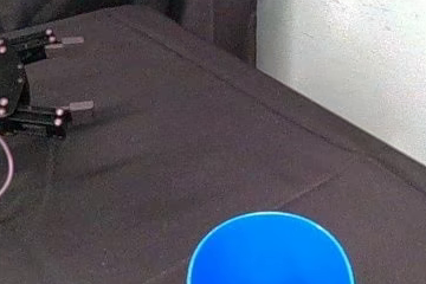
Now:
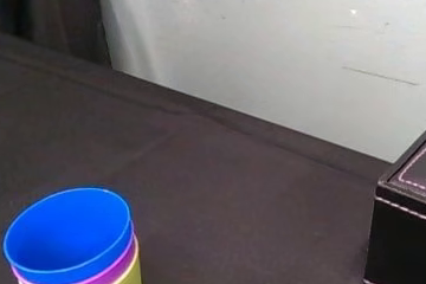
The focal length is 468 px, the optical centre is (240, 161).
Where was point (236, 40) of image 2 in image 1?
[397, 55]
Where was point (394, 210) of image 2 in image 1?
out of view
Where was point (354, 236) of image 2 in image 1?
out of view
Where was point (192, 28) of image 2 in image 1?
[347, 33]
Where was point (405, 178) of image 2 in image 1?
out of view
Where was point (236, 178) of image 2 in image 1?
[413, 250]
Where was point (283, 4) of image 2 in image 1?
out of view
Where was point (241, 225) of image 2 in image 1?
out of view
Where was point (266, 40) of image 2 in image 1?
out of view
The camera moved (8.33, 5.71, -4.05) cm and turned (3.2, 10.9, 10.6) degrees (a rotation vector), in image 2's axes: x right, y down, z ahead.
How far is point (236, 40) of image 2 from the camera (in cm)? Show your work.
In image 1: (397, 55)
Lens distortion: small
Corrected for the turn = (397, 55) rotated by (-3.2, -10.9, -10.6) degrees = (284, 68)
Shift in x = 284 - 236 = 48 px
Pixels from centre = 284 - 240 = 44 px
Depth = (focal length * move right - pixels from centre * move ahead) / shift = (468 * 8.33 - 44 * (-4.05)) / 48 = (3898.44 - (-178.2)) / 48 = 4076.64 / 48 = 84.9 cm
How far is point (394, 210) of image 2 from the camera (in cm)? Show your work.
In image 1: out of view, so can't triangulate
Estimated depth: about 26.6 cm
